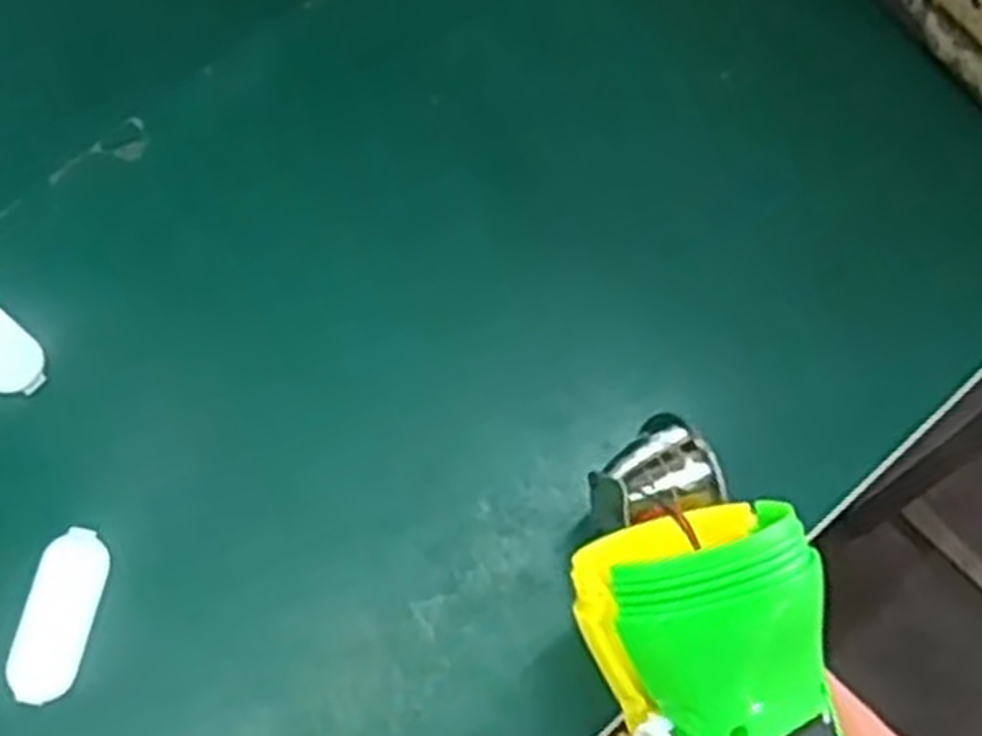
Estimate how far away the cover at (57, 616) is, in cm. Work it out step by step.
Edges: (89, 529), (29, 707)
Physical size ≈ 5.4 cm
Apparent size = √((89 - 29)² + (707 - 529)²) = 188 px
Focal length ≈ 1150 px
Distance from the camera = focal length · physical size / apparent size = 1150 · 5.4 / 188 = 33.0 cm
